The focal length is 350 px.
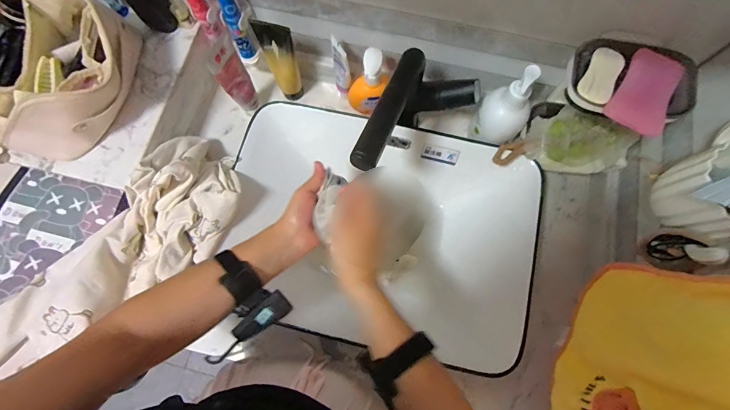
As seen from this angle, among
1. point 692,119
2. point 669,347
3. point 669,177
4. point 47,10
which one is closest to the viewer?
point 669,347

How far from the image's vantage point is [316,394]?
1.312 ft

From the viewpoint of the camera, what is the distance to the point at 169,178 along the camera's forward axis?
483 mm

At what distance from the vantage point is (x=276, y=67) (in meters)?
0.541

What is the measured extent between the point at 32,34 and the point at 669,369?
0.776 m

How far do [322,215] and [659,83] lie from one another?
0.393 m

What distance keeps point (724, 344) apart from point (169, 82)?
0.660 m

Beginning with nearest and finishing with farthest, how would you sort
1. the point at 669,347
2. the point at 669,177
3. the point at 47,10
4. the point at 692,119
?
the point at 669,347 → the point at 669,177 → the point at 692,119 → the point at 47,10

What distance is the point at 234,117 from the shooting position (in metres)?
0.612

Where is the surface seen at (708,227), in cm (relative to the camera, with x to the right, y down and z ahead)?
(32.1, 2.1, 33.1)

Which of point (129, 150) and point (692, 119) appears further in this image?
point (129, 150)

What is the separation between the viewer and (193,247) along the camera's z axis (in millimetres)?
498

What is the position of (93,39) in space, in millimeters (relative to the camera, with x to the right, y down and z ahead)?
(-335, -204, 437)

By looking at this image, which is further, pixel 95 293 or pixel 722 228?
pixel 95 293

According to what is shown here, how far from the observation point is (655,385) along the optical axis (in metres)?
0.305

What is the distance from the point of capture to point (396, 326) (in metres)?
0.347

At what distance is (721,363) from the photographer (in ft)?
0.830

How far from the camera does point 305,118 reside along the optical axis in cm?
58.5

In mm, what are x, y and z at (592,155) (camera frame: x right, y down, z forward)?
(315, -69, 491)

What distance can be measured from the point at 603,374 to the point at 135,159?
62.4cm

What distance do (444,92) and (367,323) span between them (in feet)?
1.070

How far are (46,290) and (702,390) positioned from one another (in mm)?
672

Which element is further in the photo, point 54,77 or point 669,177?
point 54,77
